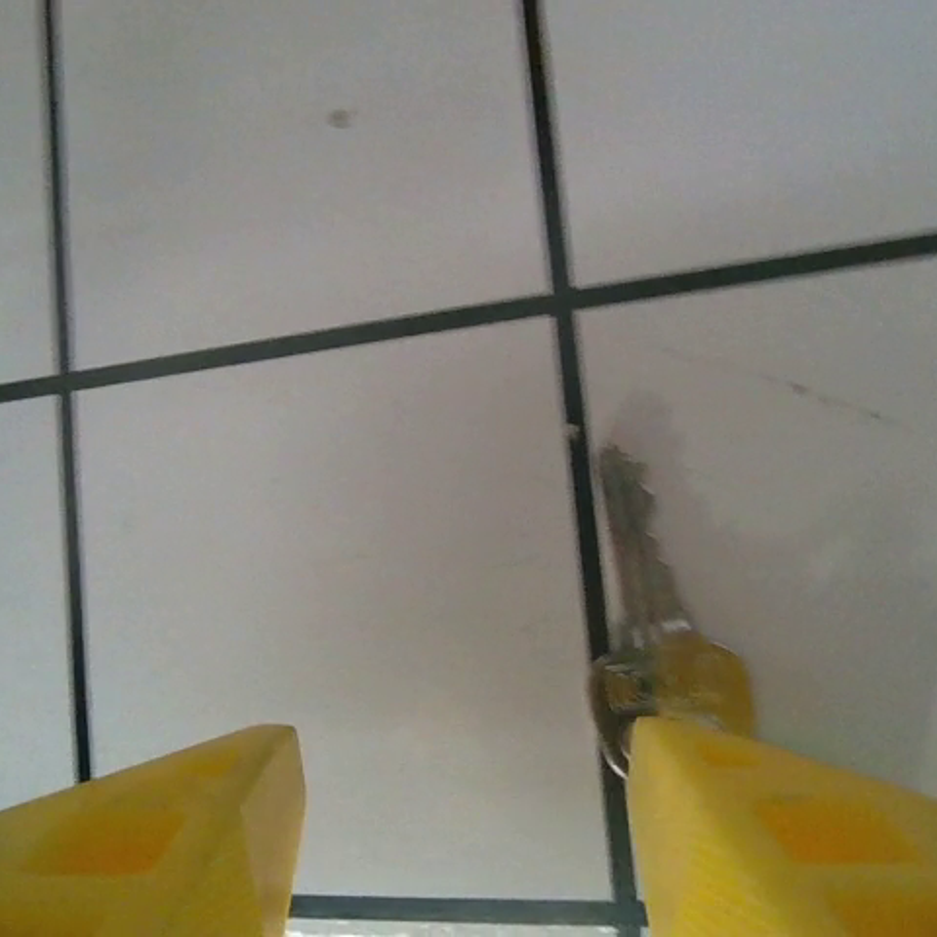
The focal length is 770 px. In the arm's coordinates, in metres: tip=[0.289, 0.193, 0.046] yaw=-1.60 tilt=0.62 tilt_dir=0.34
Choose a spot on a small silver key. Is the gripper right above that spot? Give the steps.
Small silver key: at (643, 588)
Going straight down, the gripper lands at: (520, 705)
Error right in the picture ≈ 0.020 m
Error up in the picture ≈ 0.020 m
Picture right, in the arm's axes = (cos(yaw), sin(yaw)) = (cos(-1.60), sin(-1.60)) = (-0.029, -1.000)
Picture up, in the arm's axes = (-sin(yaw), cos(yaw)) = (1.000, -0.029)
Move = error right × picture right + error up × picture up = 0.020 × (-0.029, -1.000) + 0.020 × (1.000, -0.029) = (0.019, -0.021) m
New position = tip + move = (0.289, 0.193) + (0.019, -0.021) = (0.308, 0.172) m
Distance to move = √(0.019² + (-0.021)²) = 0.028 m
Lined up (within 0.02 m)? 0.028 ≥ 0.02, so no
